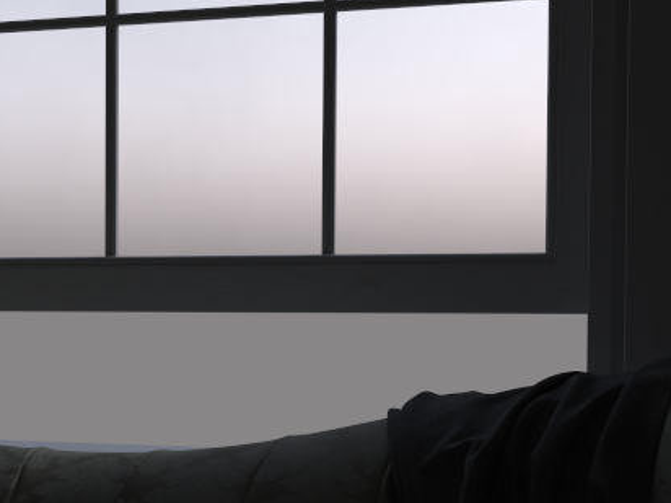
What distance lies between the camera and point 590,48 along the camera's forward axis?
2.50 meters

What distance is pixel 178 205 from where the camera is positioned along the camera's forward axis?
2.71 metres

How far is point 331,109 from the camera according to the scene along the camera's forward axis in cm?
263

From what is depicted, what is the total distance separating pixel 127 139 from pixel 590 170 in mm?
872

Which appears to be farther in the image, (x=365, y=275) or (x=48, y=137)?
(x=48, y=137)

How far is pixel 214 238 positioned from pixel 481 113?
1.77 feet

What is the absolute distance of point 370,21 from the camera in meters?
2.63

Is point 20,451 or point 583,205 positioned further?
point 583,205

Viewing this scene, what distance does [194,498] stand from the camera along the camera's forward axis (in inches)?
80.7

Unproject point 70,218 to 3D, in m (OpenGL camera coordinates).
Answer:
(-0.51, 0.06, -2.76)

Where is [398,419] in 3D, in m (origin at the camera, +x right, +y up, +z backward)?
(0.09, -0.24, -2.04)

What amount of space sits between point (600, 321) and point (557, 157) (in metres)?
0.30

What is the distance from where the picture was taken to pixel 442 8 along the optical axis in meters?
2.60

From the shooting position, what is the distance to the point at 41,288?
274cm

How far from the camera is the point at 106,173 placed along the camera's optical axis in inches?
108

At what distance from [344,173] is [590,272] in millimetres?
486

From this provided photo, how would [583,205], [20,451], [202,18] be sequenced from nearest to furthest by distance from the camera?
1. [20,451]
2. [583,205]
3. [202,18]

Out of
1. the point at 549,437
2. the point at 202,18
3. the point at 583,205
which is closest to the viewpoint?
the point at 549,437

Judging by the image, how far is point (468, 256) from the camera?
2.54 m

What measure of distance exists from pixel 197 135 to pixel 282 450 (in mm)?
817

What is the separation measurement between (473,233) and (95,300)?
72 cm

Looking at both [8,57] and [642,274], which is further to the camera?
[8,57]

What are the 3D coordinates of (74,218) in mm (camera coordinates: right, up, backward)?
(-503, 63, -2765)
